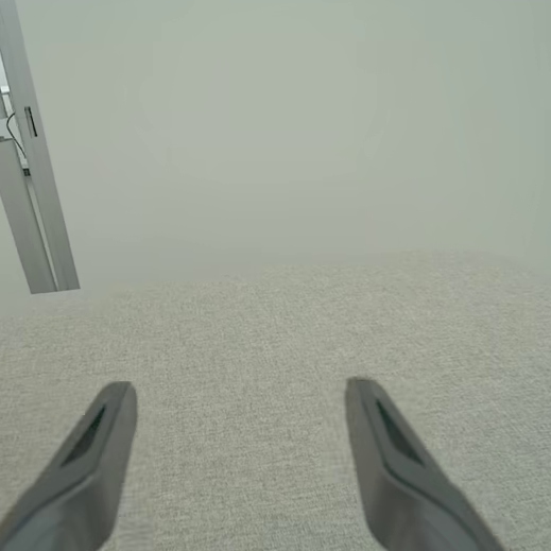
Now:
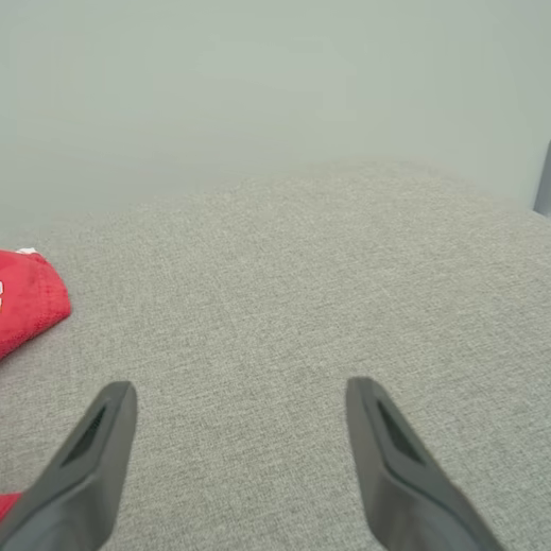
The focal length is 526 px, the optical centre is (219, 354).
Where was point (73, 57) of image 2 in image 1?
[183, 129]
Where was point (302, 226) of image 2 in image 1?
[401, 322]
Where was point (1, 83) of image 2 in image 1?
[114, 147]
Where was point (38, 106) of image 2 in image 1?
[145, 170]
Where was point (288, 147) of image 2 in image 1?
[376, 227]
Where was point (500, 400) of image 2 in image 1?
out of view
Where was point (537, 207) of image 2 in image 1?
out of view
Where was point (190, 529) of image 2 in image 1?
out of view
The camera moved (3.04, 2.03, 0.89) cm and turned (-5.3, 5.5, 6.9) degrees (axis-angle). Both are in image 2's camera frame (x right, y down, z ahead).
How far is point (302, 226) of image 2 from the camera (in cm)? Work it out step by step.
Match in image 1: (401, 322)
Lens distortion: small
Without the rotation = (401, 322) rotated by (5.3, -5.5, -6.9) degrees = (340, 256)
Shift in x = 340 - 302 = 38 px
Pixels from centre = 340 - 219 = 121 px
Depth = (focal length * move right - pixels from centre * move ahead) / shift = (526 * 3.04 - 121 * 0.89) / 38 = (1599.04 - 107.69) / 38 = 1491.35 / 38 = 39.2 cm
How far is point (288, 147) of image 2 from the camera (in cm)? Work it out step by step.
Match in image 1: (376, 227)
Lens distortion: small
Without the rotation = (376, 227) rotated by (5.3, -5.5, -6.9) degrees = (307, 163)
Shift in x = 307 - 288 = 19 px
Pixels from centre = 307 - 219 = 88 px
Depth = (focal length * move right - pixels from centre * move ahead) / shift = (526 * 3.04 - 88 * 0.89) / 19 = (1599.04 - 78.32) / 19 = 1520.72 / 19 = 80.0 cm
